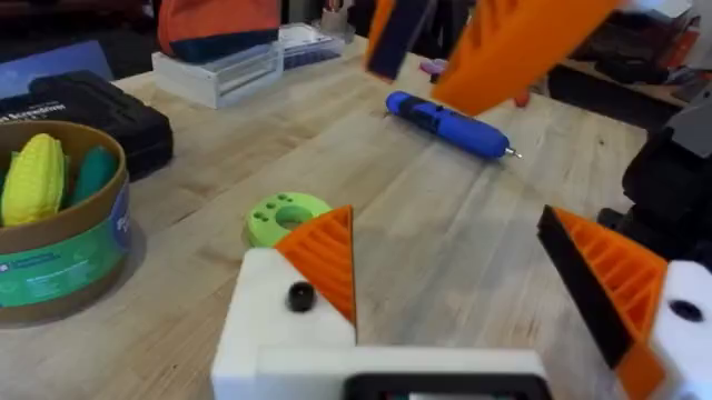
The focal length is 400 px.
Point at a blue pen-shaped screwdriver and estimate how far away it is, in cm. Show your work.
Location: (451, 126)
Endpoints: (386, 97), (520, 157)
Size in pixels = sqrt((520 - 386)**2 + (157 - 97)**2) = 147 px
True size ~ 23.0 cm
Depth = focal length * true size / size in pixels = 400 * 23.0 / 147 = 62.6 cm
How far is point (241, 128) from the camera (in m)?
0.56
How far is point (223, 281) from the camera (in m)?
0.35
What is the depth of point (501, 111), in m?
0.76
